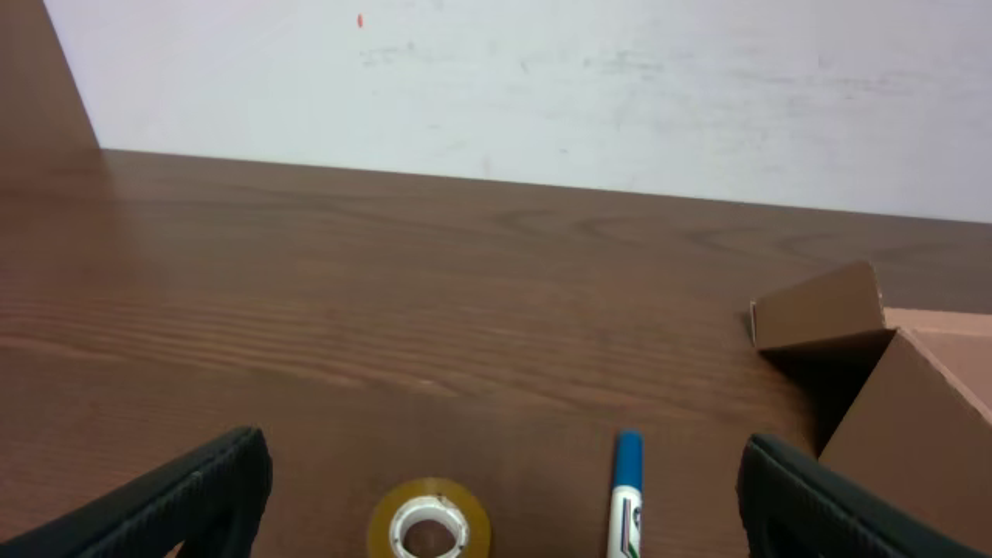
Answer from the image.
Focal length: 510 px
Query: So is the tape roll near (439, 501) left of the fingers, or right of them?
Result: Left.
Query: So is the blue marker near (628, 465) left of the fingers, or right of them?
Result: Right.
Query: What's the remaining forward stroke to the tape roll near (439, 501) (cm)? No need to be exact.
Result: 10 centimetres.
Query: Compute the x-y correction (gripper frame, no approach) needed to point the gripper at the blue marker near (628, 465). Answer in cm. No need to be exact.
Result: Right by 7 centimetres and down by 13 centimetres.
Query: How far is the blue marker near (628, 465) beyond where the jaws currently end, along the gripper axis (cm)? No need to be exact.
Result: 13 centimetres.
